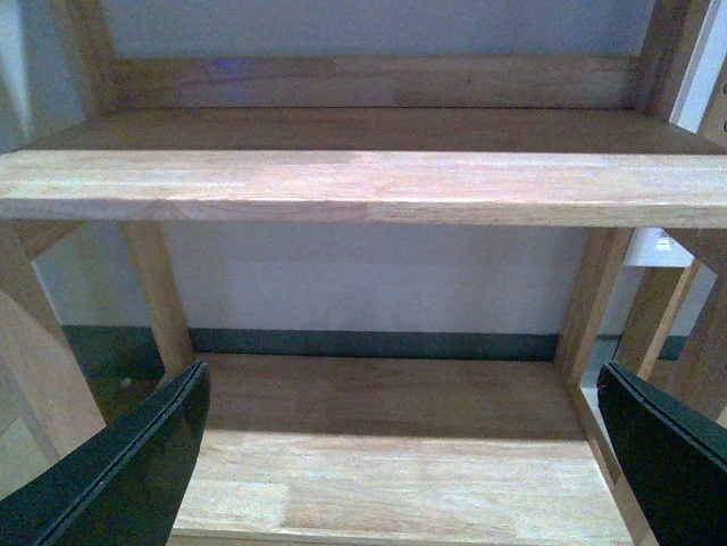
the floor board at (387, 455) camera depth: 24.5 in
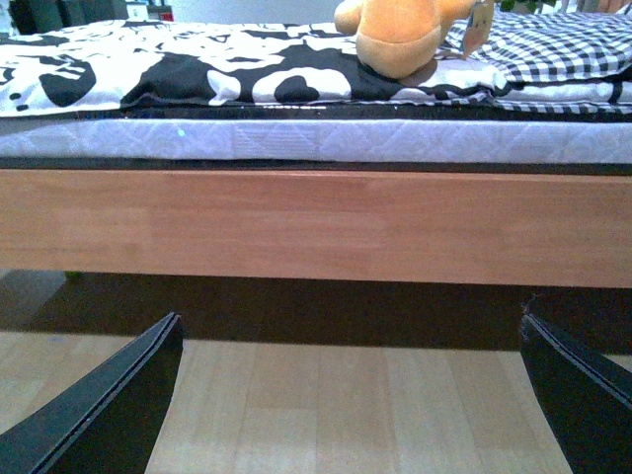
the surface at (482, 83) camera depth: 19.4 in
